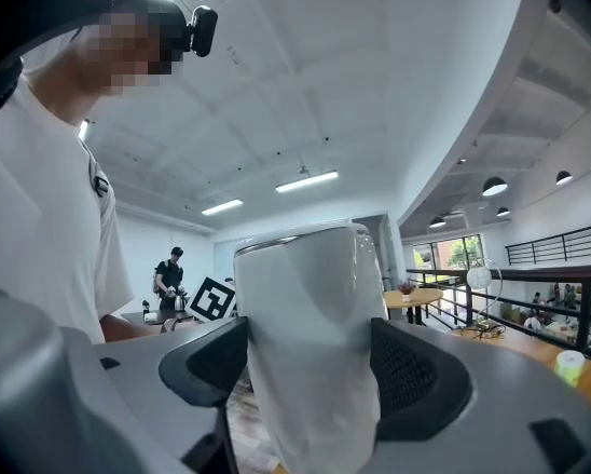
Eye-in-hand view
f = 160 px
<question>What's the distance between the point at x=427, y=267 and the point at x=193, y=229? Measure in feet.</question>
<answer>Around 29.0 ft.</answer>
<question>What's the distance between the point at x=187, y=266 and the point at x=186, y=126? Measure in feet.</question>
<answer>Around 12.2 ft.</answer>
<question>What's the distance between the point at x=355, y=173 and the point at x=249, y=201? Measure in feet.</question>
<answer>Around 10.4 ft.</answer>
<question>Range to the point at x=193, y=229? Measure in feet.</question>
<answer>Around 15.8 ft.</answer>
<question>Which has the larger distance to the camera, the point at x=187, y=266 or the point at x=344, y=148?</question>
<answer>The point at x=187, y=266.</answer>
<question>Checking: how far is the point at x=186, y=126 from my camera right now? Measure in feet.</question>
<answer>Around 7.7 ft.</answer>
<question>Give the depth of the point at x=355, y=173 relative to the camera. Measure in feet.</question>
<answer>Around 12.4 ft.</answer>
